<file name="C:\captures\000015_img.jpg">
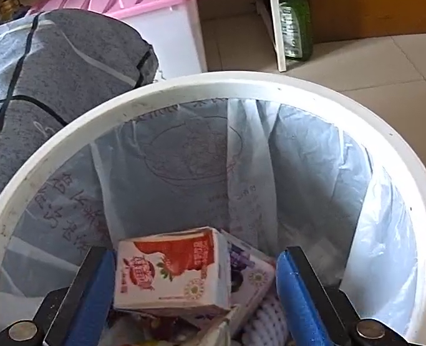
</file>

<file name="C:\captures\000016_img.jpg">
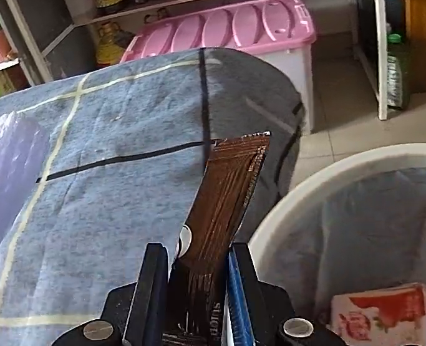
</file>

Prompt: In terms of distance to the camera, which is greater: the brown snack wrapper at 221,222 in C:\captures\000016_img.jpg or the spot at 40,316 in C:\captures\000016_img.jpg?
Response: Of the pair the brown snack wrapper at 221,222 in C:\captures\000016_img.jpg and the spot at 40,316 in C:\captures\000016_img.jpg, the one farther out is the spot at 40,316 in C:\captures\000016_img.jpg.

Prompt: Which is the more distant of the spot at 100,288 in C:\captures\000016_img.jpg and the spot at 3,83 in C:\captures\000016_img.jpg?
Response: When the spot at 100,288 in C:\captures\000016_img.jpg and the spot at 3,83 in C:\captures\000016_img.jpg are compared by camera distance, the farther is the spot at 3,83 in C:\captures\000016_img.jpg.

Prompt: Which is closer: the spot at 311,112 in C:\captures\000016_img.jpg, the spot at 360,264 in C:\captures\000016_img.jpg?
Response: Between the spot at 311,112 in C:\captures\000016_img.jpg and the spot at 360,264 in C:\captures\000016_img.jpg, the one more in the foreground is the spot at 360,264 in C:\captures\000016_img.jpg.

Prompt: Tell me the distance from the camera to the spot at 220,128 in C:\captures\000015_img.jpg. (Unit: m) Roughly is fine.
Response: The spot at 220,128 in C:\captures\000015_img.jpg is at a depth of 0.26 m.

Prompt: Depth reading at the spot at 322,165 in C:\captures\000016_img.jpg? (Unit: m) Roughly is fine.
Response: The distance from the camera to the spot at 322,165 in C:\captures\000016_img.jpg is 1.01 m.

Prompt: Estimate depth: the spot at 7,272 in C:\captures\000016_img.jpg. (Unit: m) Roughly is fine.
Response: The picture puts the spot at 7,272 in C:\captures\000016_img.jpg at a depth of 0.26 m.

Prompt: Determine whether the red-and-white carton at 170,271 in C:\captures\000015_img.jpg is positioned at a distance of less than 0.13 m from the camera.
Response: no

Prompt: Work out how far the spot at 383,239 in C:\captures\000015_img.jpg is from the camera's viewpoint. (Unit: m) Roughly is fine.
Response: Relative to the camera, the spot at 383,239 in C:\captures\000015_img.jpg sits at a depth of 0.19 m.

